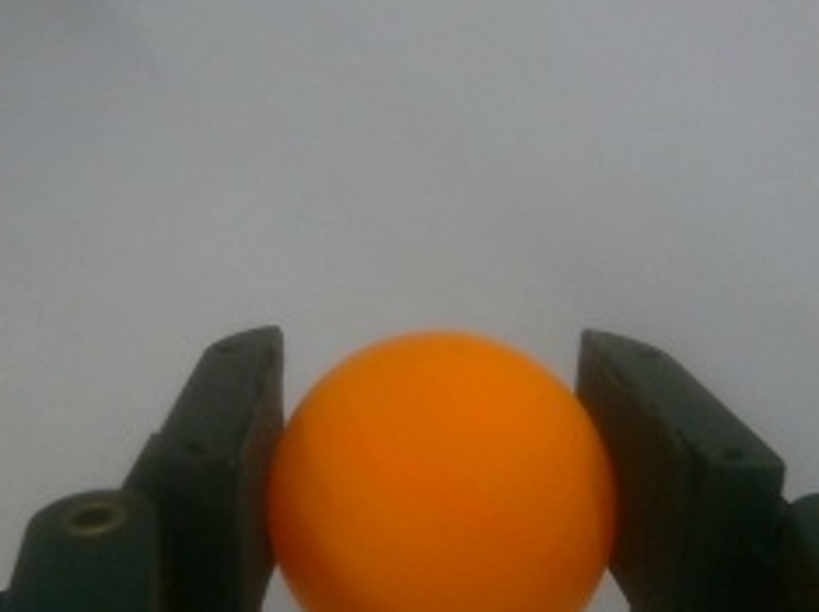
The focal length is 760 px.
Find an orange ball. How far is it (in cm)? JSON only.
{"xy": [439, 484], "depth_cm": 7.0}
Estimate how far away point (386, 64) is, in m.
0.23
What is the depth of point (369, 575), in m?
0.07
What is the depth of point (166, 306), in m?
0.18
